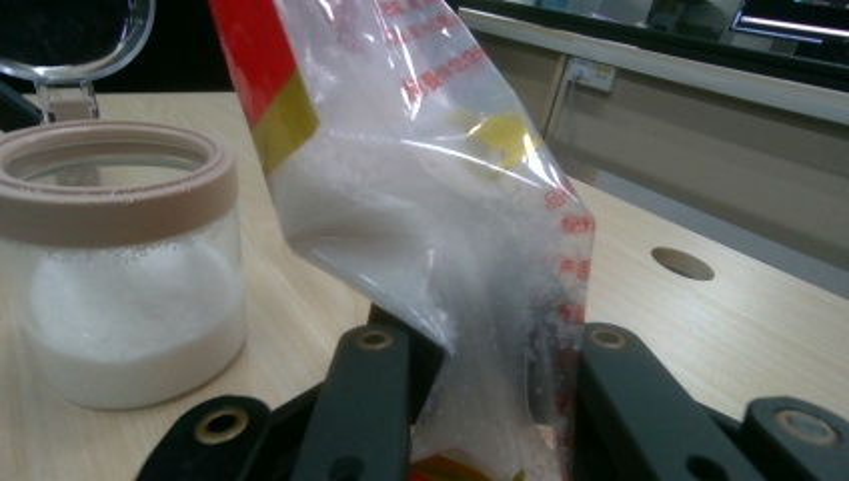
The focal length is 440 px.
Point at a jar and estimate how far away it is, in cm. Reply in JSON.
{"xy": [129, 261], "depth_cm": 14.3}
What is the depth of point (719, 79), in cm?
121.4
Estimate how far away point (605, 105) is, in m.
1.50
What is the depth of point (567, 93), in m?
1.59
